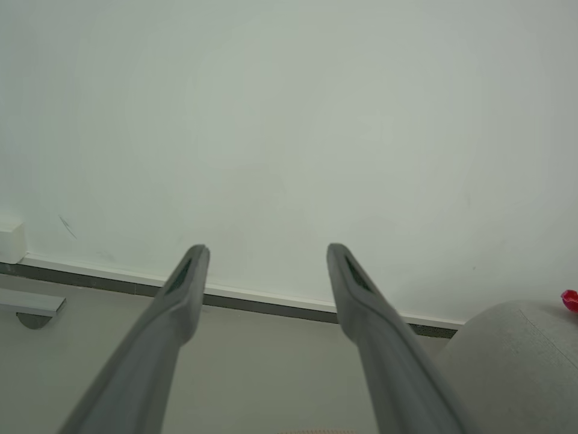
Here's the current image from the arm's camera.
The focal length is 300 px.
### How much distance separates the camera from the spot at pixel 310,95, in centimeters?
57.5 cm

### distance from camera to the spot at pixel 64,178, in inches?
22.8 in

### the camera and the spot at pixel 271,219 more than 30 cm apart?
yes

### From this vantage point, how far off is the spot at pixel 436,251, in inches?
30.5 in

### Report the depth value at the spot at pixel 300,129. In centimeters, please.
60.0 cm

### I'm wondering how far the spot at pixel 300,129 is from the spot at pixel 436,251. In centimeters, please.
47.2 cm

